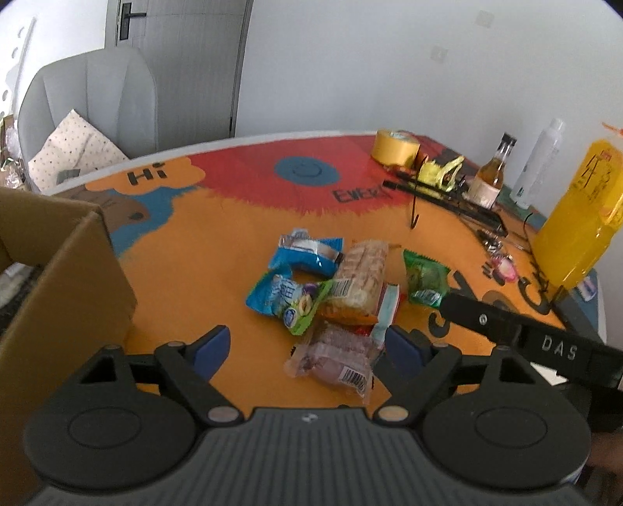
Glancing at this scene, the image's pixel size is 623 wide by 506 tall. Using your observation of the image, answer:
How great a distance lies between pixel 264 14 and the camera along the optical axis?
3.933ft

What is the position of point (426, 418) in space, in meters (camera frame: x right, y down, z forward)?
(0.027, 0.036, 0.056)

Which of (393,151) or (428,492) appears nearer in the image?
(428,492)

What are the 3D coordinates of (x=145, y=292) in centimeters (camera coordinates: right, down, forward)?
(-13.3, 2.6, 20.9)

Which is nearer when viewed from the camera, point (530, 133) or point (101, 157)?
point (530, 133)

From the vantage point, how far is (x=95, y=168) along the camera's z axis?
650mm

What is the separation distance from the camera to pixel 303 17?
1006 millimetres

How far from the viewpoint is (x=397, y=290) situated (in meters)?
0.239

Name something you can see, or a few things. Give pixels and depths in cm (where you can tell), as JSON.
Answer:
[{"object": "cardboard box", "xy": [58, 280]}, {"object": "clear pinkish packet", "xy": [337, 356]}, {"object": "long biscuit pack", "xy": [360, 282], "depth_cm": 21.7}, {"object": "big yellow jug", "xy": [576, 230]}, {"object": "red-and-white packet", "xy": [386, 311], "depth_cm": 22.0}, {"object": "yellow tape roll", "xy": [395, 146], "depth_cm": 45.2}]

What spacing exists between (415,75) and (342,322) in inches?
35.43

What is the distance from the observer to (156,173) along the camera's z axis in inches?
13.20

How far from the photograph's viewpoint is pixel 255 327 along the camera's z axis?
0.209 m

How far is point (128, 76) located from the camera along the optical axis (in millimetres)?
624

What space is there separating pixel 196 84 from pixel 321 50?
3.015ft

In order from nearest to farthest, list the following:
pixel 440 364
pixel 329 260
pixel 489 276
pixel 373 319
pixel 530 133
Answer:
pixel 440 364 < pixel 373 319 < pixel 329 260 < pixel 489 276 < pixel 530 133

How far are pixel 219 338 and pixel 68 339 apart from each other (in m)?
0.078

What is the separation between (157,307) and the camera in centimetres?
20.2

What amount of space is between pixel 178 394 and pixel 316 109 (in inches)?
51.98
